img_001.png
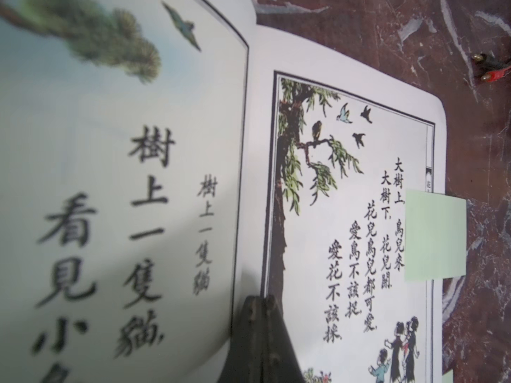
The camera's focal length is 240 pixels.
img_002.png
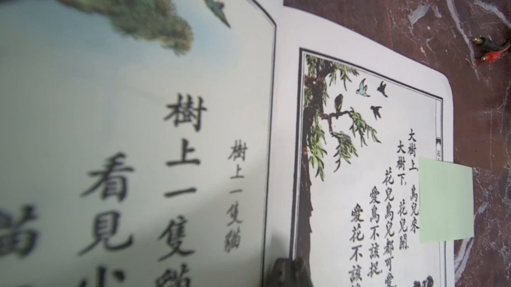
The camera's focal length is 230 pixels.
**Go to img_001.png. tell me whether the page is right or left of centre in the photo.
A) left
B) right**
B

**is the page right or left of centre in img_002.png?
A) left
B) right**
A

